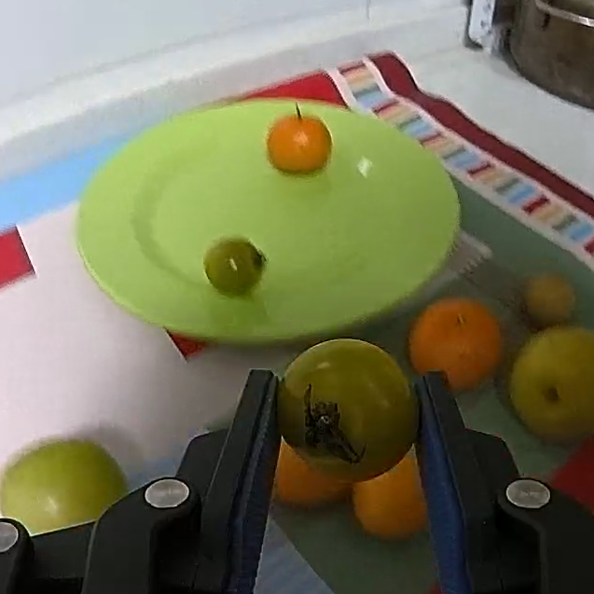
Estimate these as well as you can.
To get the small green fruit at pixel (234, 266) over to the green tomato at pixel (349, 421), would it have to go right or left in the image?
right
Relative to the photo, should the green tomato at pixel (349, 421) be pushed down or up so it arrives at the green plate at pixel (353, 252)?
up
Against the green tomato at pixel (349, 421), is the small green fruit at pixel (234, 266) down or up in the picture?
up
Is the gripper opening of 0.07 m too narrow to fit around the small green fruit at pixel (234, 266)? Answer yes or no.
no
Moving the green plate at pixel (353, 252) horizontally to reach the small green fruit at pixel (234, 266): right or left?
left
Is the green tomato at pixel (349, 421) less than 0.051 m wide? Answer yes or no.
yes
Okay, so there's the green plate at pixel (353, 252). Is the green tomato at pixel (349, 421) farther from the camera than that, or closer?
closer
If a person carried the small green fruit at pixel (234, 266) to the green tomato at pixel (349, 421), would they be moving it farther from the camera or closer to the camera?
closer
